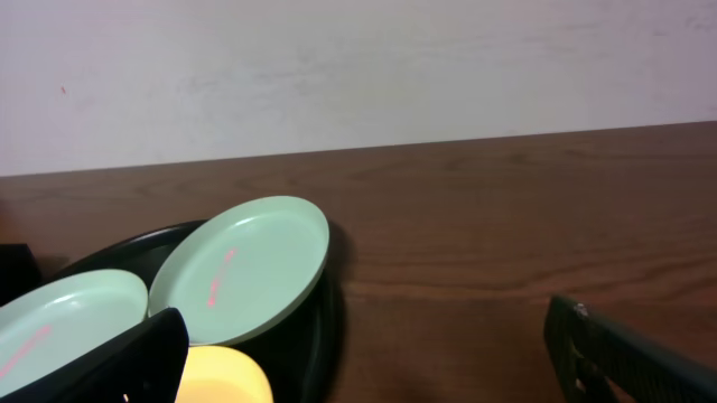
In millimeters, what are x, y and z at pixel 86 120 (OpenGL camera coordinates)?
(-513, 152, -687)

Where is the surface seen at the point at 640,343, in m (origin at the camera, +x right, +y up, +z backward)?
(0.053, -0.027, -0.067)

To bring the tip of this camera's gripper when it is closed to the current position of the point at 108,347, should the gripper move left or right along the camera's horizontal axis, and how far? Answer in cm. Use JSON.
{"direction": "left", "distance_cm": 4.9}

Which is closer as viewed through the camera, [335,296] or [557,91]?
[335,296]

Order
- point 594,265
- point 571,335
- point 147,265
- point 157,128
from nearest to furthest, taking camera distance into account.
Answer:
point 571,335
point 594,265
point 147,265
point 157,128

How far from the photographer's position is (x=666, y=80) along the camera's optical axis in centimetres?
51.0

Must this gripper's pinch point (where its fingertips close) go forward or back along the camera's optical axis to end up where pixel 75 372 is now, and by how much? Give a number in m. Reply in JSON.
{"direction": "back", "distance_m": 0.031}

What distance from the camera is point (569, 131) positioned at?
0.566 meters

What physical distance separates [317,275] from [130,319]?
193 mm

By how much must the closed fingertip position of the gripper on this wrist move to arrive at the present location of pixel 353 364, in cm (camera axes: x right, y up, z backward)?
(-0.1, -9.1, -18.1)

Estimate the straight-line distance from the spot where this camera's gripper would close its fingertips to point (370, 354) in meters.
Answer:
0.205

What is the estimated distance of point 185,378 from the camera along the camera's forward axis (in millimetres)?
273

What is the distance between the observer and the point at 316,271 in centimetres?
31.6

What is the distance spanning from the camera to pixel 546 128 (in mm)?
570

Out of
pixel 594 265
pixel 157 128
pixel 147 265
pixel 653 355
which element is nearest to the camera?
pixel 653 355

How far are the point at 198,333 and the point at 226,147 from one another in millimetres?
426

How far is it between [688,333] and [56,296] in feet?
1.849

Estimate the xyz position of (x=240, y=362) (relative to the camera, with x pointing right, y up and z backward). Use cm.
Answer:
(-8.2, -11.6, -25.8)

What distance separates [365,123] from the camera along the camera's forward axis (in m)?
0.611

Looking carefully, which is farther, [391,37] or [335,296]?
[391,37]

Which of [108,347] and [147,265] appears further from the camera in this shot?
[147,265]

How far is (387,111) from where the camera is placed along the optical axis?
594 millimetres

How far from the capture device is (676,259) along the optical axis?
0.315 meters

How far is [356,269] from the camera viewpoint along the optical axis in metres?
0.368

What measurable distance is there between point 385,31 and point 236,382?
487mm

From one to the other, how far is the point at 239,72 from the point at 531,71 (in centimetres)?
45.5

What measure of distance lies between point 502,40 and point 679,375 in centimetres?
55.2
